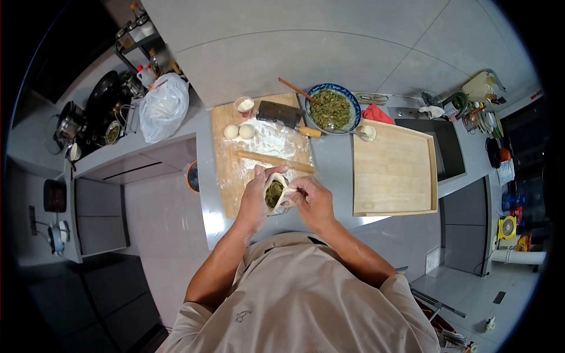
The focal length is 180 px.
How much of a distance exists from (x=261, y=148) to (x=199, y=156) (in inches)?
10.13

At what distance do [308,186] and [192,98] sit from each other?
27.03 inches

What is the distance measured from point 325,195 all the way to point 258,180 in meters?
0.131

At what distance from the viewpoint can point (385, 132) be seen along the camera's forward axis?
698 mm

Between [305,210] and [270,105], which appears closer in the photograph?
[305,210]

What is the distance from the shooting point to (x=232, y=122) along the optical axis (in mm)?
677

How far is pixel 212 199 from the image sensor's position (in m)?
0.658

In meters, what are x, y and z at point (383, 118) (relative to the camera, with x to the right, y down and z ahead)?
(0.465, -0.274, 0.705)

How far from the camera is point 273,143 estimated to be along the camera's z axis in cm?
67.0

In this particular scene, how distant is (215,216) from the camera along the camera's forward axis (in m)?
0.649

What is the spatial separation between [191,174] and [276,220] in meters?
0.786

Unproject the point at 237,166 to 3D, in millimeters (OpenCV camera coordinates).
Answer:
(-166, -42, 654)

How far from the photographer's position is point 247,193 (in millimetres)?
332

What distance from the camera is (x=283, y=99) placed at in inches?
27.19

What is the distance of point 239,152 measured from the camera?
64.2cm

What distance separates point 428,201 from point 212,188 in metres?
1.007

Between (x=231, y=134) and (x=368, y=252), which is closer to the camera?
(x=368, y=252)

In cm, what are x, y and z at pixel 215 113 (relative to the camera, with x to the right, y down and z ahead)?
(-27.5, -26.9, 67.9)

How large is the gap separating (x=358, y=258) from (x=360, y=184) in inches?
15.22

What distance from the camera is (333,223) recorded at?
35.7cm

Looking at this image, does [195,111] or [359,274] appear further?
[195,111]
